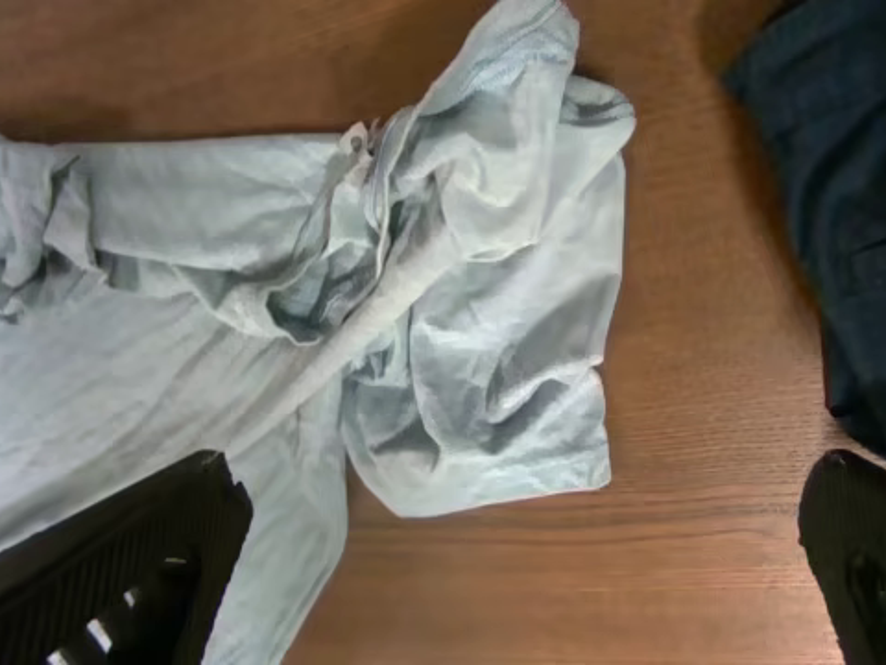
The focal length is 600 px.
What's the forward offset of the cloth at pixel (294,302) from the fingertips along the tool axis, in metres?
0.205 m

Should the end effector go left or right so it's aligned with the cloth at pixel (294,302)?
left

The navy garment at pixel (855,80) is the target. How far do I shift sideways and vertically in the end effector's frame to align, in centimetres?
11.6 cm right, 6.4 cm up

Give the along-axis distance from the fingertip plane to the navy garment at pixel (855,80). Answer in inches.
6.1 in

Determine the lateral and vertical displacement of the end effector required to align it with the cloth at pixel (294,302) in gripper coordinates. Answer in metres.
0.114 m left, 0.040 m down

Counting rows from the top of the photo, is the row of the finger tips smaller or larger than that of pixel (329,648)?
smaller

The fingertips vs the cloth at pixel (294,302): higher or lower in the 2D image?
lower

